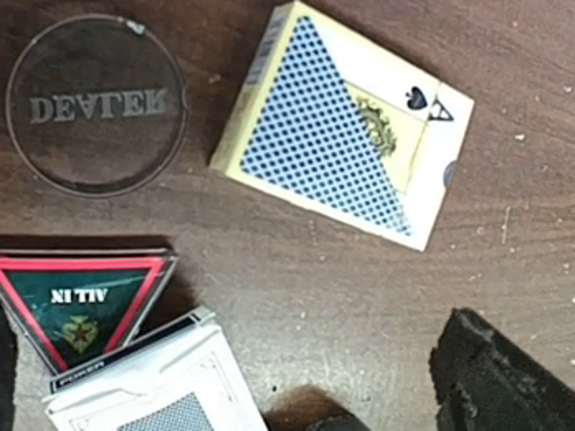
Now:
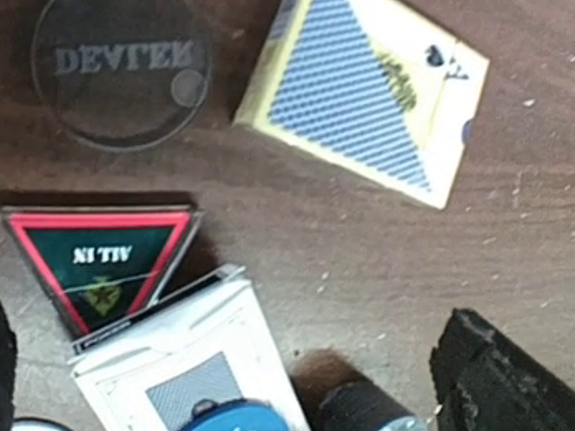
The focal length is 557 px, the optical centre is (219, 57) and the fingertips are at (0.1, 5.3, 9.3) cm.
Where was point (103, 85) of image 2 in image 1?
[78, 132]
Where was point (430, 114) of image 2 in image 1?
[410, 158]
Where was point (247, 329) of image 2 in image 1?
[218, 371]
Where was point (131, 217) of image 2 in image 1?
[106, 260]
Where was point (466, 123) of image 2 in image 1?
[449, 164]
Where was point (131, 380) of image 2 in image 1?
[103, 418]
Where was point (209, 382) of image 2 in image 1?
[180, 421]
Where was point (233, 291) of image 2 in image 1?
[204, 335]
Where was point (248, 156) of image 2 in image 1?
[224, 199]
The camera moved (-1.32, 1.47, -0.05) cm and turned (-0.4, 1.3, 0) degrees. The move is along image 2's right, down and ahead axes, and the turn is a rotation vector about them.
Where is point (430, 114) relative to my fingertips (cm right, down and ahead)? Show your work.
Match in image 1: (410, 158)
Lens distortion: significant, but it mostly cancels in the depth
Corrected for the turn = (410, 158) rotated by (0.4, -1.3, 0) degrees = (396, 153)
Shift in y = 153 − 114 = 39 px
Pixels from centre = 153 − 57 = 96 px
Depth = (focal length × move down − pixels from centre × move ahead) / shift = (557 × 1.47 − 96 × (-0.05)) / 39 = (818.79 − (-4.8)) / 39 = 823.59 / 39 = 21.1 cm
Right of the camera ≈ 8.4 cm
Down from the camera ≈ 2.3 cm
From the fingertips = (right, down, depth) − fingertips = (8.4, 2.3, 21.1) − (0.1, 5.3, 9.3) = (8.3, -3.0, 11.8) cm
Is that point where the fingertips would close? no
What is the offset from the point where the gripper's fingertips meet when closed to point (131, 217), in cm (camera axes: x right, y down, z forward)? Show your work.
Match in image 1: (106, 260)
Lens distortion: too large to triangulate
Depth by eye ≈ 17.6 cm
Right of the camera ≈ -2.9 cm
Down from the camera ≈ 5.2 cm
From the fingertips = (right, down, depth) − fingertips = (-2.9, 5.2, 17.6) − (0.1, 5.3, 9.3) = (-3.0, -0.1, 8.3) cm
Is that point where the fingertips would close? no
